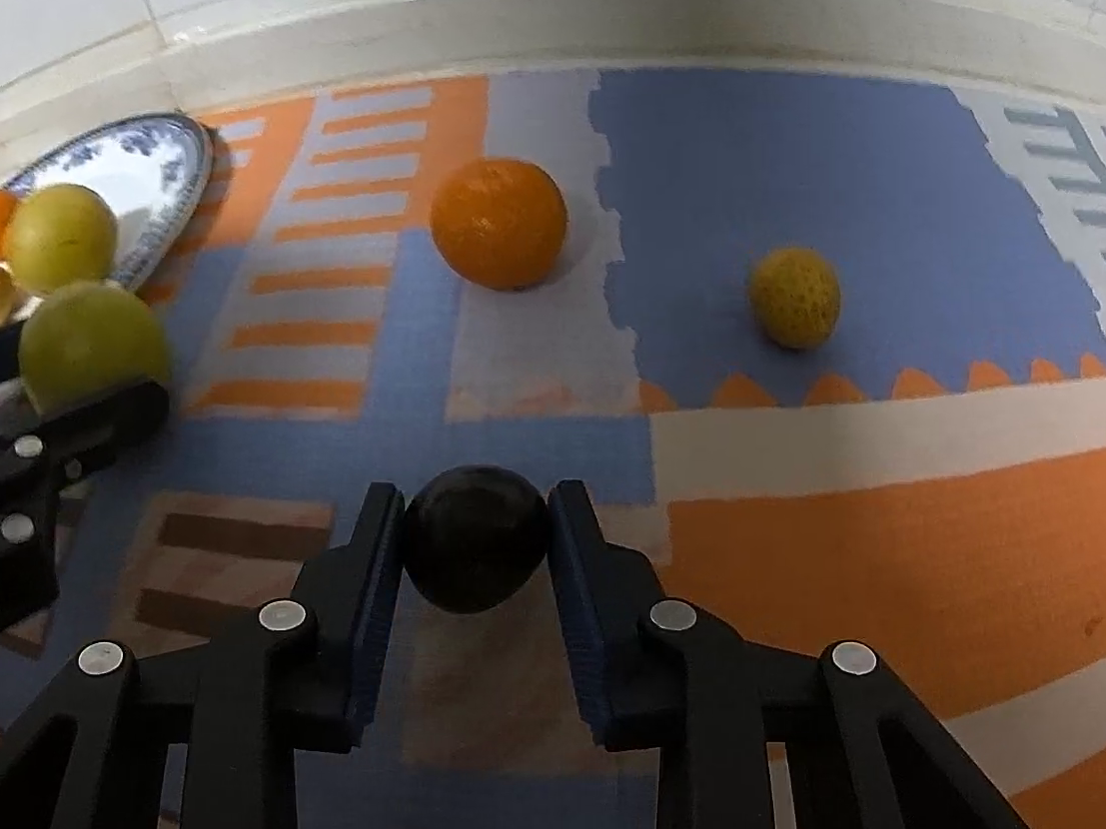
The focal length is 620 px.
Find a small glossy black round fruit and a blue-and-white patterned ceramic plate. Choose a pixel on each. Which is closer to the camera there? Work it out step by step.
Small glossy black round fruit: pixel (474, 536), depth ≈ 10.1 cm
Blue-and-white patterned ceramic plate: pixel (146, 167), depth ≈ 27.6 cm
Compare the depths: 10.1 < 27.6
Closer: small glossy black round fruit
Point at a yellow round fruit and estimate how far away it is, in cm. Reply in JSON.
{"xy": [795, 293], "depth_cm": 14.4}
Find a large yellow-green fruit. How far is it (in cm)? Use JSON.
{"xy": [63, 230], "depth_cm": 19.7}
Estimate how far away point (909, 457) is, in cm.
12.8
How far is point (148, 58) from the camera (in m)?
0.300
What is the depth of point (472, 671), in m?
0.117
